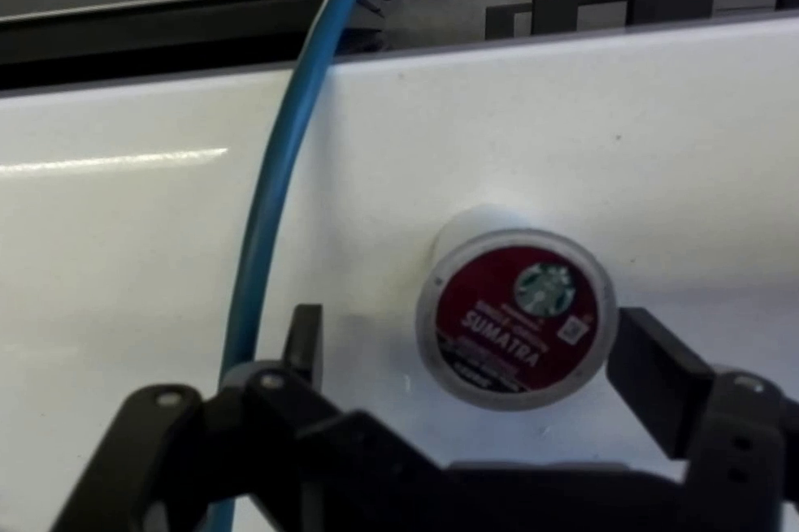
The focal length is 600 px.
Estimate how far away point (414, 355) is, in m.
0.199
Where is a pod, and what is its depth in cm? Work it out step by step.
Position in the image: (515, 321)
Endpoints: (417, 319), (617, 319)
Size in the image = 617 - 417 = 200 px
True size ≈ 4.9 cm
Distance = focal length × true size / size in the image = 600 × 4.9 / 200 = 14.7 cm
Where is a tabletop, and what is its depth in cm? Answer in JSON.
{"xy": [73, 276], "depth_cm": 19.9}
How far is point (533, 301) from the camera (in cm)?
14.5
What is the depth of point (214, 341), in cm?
20.4
